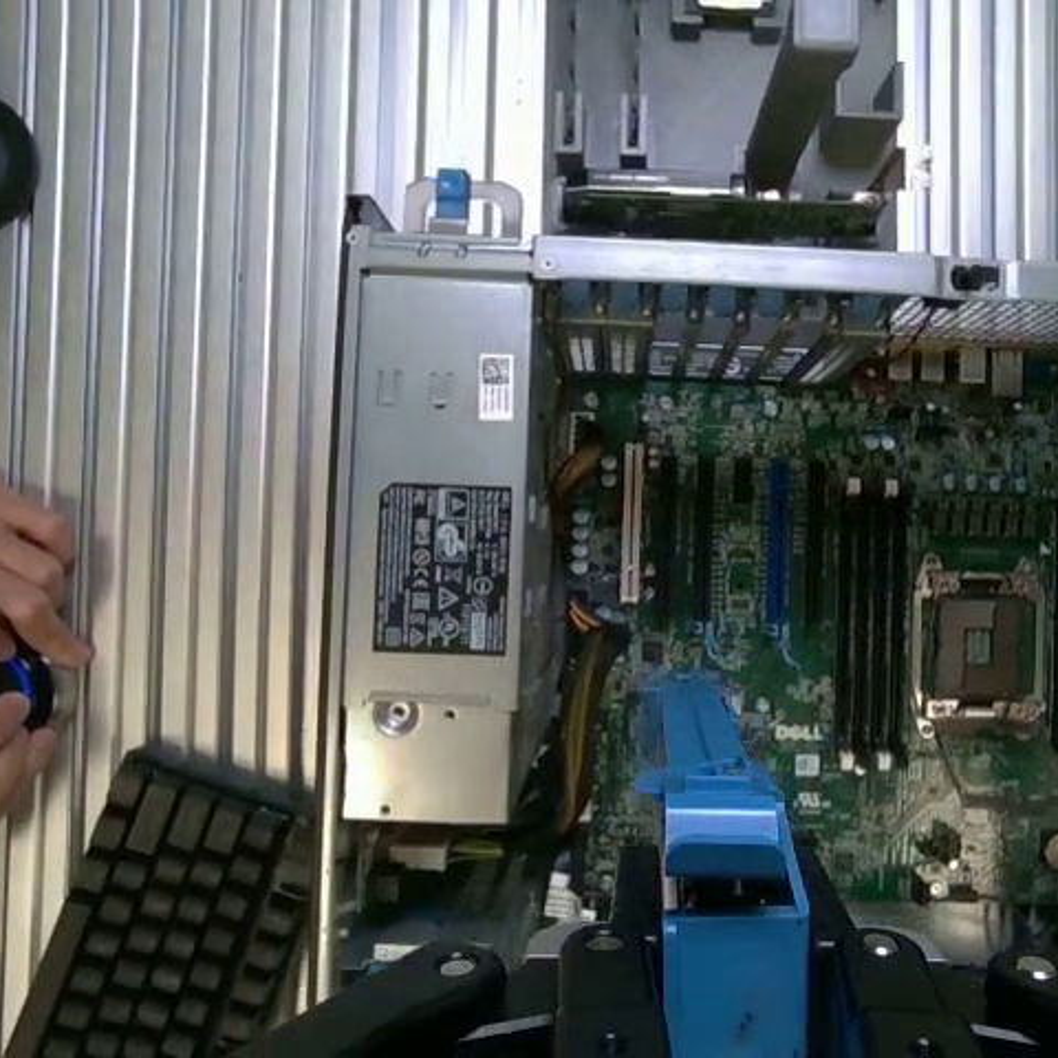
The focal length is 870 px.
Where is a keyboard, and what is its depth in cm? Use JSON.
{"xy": [168, 915], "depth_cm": 44.5}
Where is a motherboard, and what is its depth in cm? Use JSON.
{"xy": [832, 596], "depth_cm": 48.1}
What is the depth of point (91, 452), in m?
0.488
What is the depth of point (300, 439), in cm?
48.9
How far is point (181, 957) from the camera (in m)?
0.444
